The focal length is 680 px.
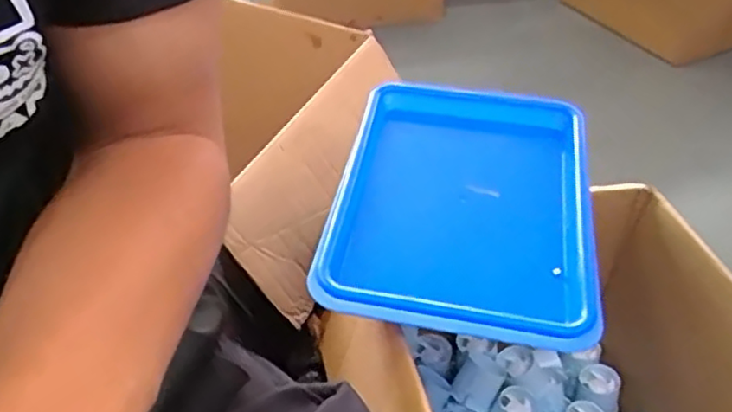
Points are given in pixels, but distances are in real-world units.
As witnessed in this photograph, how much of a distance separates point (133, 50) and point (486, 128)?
611mm

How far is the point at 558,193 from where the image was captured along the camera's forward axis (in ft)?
2.37

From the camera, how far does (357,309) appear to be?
59.5 centimetres

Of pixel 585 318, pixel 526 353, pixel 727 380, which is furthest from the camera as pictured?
pixel 526 353

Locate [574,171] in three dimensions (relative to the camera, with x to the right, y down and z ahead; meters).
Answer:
(0.223, -0.037, 0.725)

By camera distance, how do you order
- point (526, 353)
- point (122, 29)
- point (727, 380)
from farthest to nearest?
point (526, 353) → point (727, 380) → point (122, 29)

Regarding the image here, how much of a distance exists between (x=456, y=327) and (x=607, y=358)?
1.331ft

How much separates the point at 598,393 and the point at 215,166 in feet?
2.47

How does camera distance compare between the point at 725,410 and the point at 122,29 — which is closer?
the point at 122,29

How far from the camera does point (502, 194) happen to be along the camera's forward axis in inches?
29.84

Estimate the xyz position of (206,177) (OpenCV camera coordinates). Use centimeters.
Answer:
(-7.1, -1.3, 30.2)

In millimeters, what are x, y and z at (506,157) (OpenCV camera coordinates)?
(164, -57, 791)

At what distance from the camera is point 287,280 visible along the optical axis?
31.63 inches

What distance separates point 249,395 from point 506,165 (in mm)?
484

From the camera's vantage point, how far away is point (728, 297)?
696 mm

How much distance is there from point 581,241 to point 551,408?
1.016 feet

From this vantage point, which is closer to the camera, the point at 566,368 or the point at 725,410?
the point at 725,410

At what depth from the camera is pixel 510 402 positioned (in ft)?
2.67

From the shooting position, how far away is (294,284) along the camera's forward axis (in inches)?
31.50

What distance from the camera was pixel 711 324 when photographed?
72.7cm

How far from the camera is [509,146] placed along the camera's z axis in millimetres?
796

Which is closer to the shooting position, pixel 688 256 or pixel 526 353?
pixel 688 256

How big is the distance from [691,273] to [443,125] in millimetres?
325
